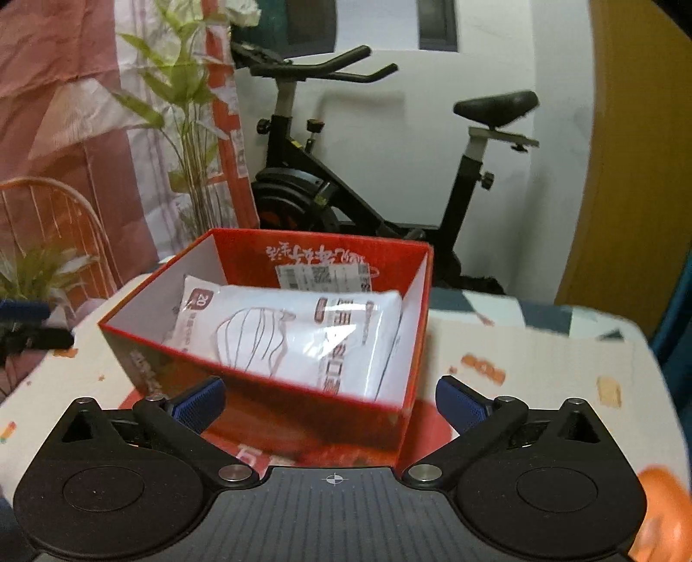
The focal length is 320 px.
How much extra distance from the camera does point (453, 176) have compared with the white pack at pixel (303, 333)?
Point (453, 176) is farther by 73.3 cm.
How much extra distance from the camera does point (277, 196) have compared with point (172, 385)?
Point (277, 196) is farther by 74.3 cm.
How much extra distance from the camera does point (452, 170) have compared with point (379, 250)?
Point (452, 170) is farther by 66.7 cm.
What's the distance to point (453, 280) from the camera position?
About 102.3 cm from the camera.
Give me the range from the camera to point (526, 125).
Roughly 84.4 cm.
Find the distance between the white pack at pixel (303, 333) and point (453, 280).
About 83.7 cm, straight-line.
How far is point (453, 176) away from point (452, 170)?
2.0 cm
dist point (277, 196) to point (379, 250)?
About 73.7 cm apart.
